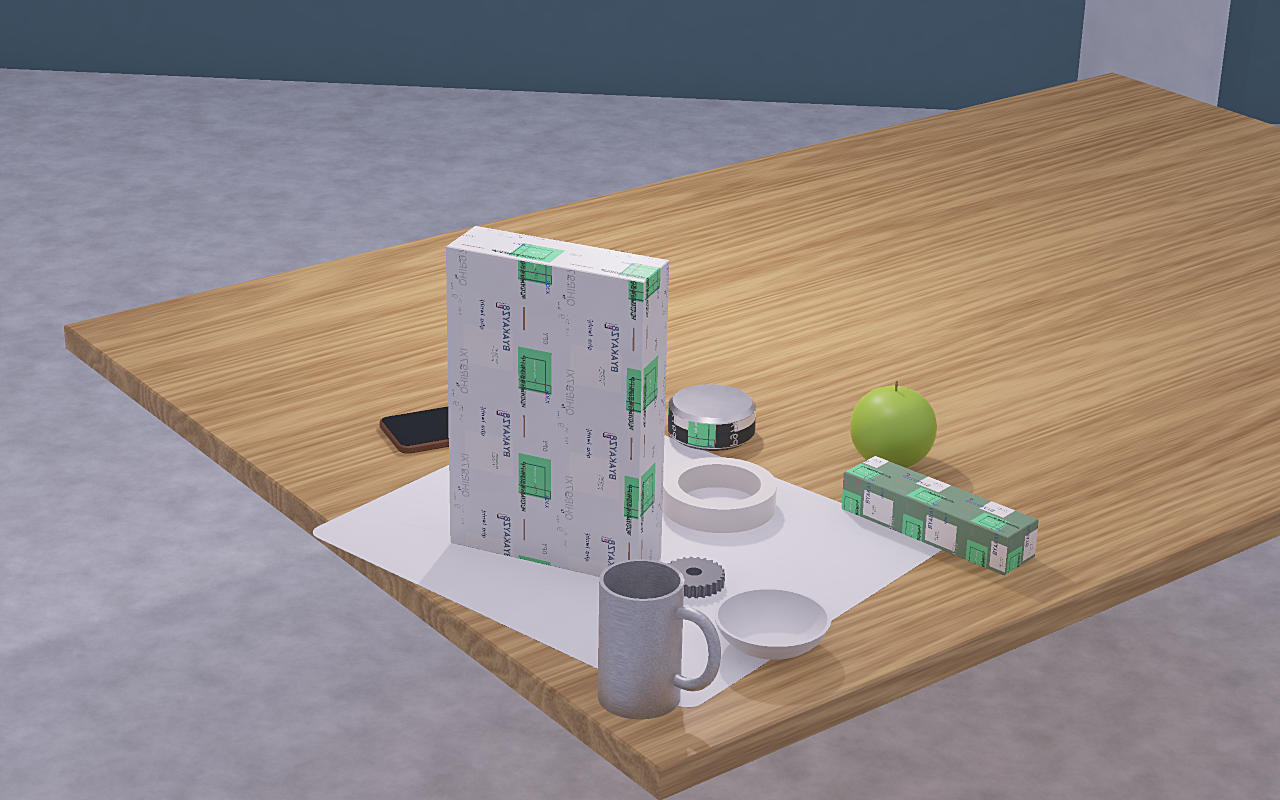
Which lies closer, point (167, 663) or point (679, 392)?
point (679, 392)

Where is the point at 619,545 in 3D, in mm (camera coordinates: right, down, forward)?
(-17, 124, 2004)

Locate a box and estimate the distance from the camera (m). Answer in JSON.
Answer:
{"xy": [556, 399], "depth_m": 1.973}

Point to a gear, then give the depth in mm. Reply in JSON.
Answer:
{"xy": [700, 576], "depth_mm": 2008}

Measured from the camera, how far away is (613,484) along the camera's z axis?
1983 millimetres

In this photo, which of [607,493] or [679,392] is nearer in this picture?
[607,493]

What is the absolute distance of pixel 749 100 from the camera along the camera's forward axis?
5269mm

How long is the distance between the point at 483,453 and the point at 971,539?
43.2cm

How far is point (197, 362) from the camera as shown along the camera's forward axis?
2418 millimetres

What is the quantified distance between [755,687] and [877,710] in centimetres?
114.8

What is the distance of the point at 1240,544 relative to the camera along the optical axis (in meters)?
2.146

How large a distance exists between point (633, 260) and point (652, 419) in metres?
0.137

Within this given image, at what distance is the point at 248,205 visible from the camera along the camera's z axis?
4.599 metres

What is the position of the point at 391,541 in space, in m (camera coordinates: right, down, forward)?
(-0.220, 0.125, 2.077)

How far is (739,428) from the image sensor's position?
7.380 ft

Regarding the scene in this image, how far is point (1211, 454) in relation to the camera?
2.271m

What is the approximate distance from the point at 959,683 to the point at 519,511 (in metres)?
1.173

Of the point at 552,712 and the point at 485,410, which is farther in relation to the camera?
the point at 485,410

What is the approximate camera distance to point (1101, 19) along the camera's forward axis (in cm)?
509.2
